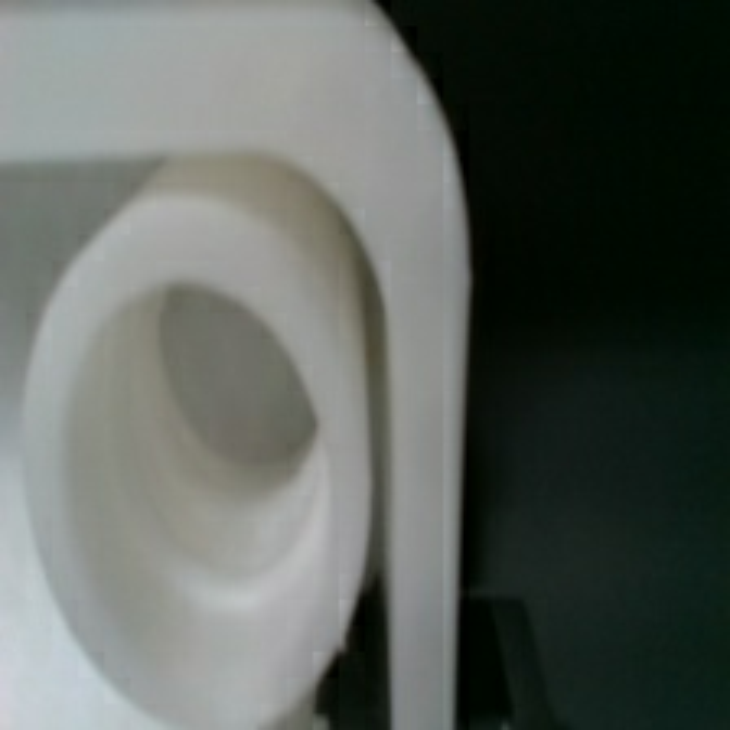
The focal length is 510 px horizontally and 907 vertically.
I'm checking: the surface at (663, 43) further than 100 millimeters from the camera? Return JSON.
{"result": false}
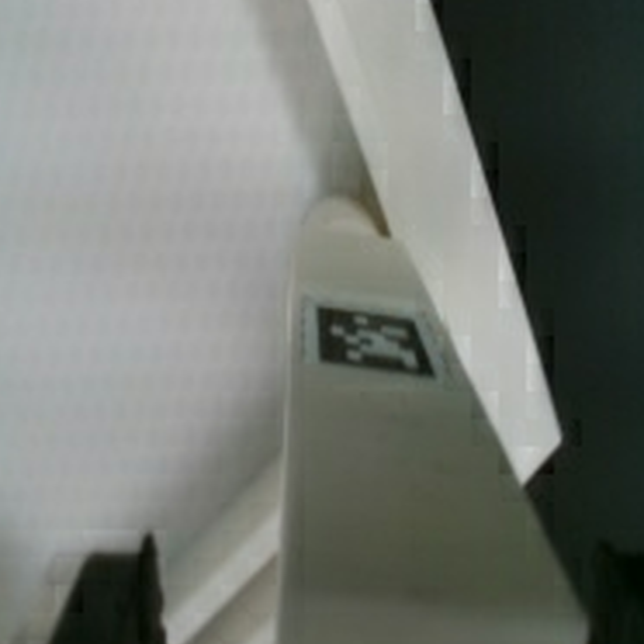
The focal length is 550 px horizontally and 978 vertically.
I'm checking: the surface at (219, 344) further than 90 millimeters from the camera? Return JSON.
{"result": true}
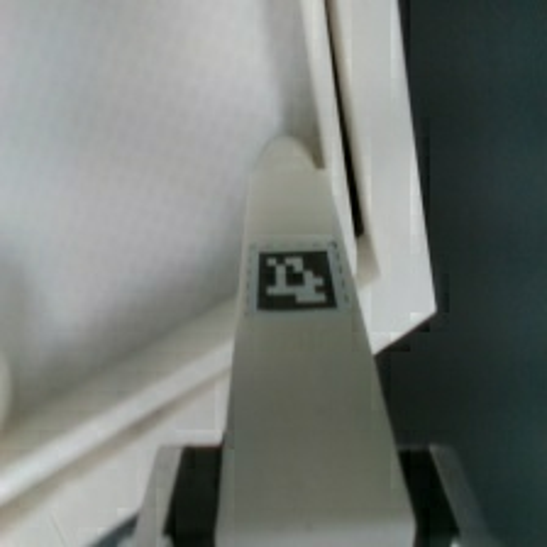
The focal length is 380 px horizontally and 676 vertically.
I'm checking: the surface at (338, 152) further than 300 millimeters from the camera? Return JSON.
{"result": false}
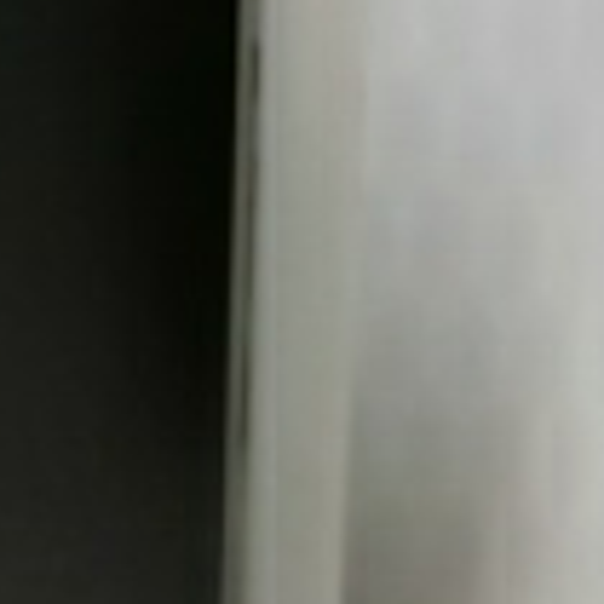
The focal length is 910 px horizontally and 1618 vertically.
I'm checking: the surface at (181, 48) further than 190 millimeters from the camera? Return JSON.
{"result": false}
